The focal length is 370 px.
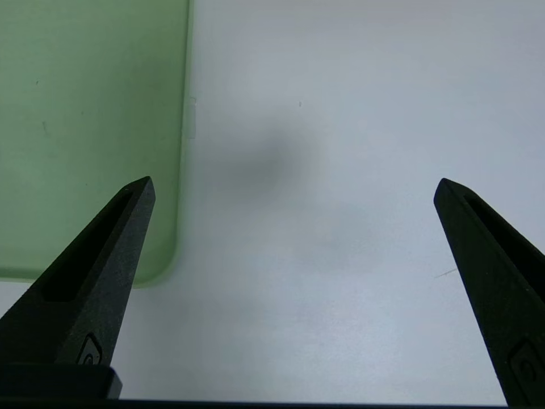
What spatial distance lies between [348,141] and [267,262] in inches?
4.24

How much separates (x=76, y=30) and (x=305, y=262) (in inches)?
9.62

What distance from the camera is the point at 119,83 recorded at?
0.271 meters

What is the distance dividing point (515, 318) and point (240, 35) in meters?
0.259

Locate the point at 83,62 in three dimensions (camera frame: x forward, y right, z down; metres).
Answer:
(0.271, -0.142, -0.107)

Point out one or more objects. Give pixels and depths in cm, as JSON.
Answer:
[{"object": "white table", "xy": [321, 318], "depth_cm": 27.0}]

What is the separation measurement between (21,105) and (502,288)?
0.316 m

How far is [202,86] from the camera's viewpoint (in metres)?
0.274

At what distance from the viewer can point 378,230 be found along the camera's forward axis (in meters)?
0.274

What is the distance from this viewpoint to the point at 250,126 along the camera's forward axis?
0.898 feet

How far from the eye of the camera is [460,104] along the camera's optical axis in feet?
0.914

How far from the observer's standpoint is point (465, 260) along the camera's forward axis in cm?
10.1

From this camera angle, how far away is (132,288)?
0.268 metres

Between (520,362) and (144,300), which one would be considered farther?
(144,300)

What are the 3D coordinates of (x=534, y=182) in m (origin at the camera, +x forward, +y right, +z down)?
(0.278, 0.195, -0.017)

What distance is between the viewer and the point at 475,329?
0.273 meters

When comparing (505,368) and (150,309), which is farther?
(150,309)

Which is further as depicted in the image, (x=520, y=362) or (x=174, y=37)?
(x=174, y=37)
